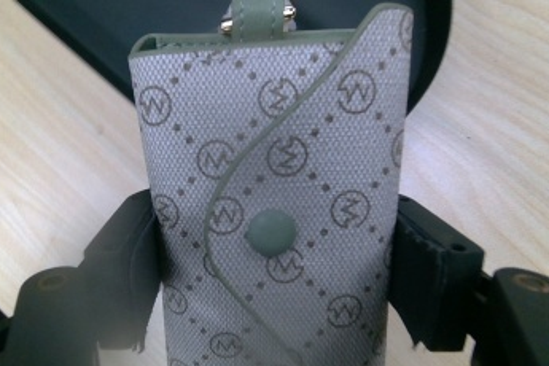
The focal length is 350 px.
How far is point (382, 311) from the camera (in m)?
0.08
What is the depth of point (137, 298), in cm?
7.4
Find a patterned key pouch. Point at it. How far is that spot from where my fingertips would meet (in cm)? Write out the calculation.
Where the fingertips would meet: pixel (262, 210), depth ~ 11.2 cm
Patterned key pouch: pixel (271, 105), depth ~ 6.9 cm
Ahead = object depth - fingertip depth = 6.9 - 11.2 = -4.3 cm
Right of the fingertips ~ -0.2 cm
Down from the fingertips ~ -2.3 cm
Total distance = sqrt(ahead**2 + right**2 + down**2) = sqrt((-4.3)**2 + (-0.2)**2 + (-2.3)**2) = 4.9 cm
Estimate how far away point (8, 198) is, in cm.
24.0
